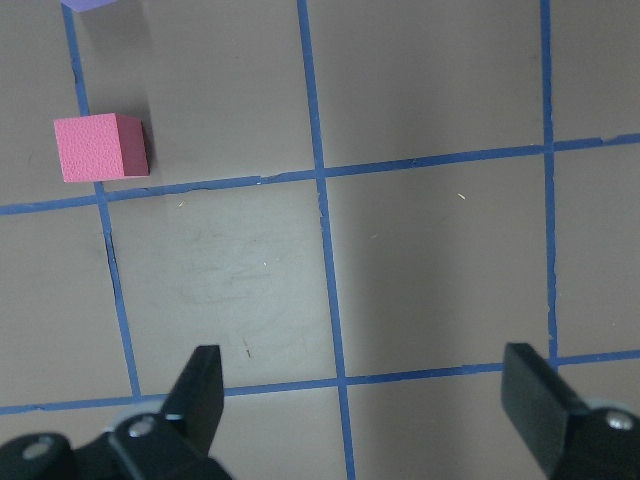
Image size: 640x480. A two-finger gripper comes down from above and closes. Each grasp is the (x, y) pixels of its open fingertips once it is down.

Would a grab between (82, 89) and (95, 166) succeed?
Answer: No

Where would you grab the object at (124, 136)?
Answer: [[85, 185], [130, 111]]

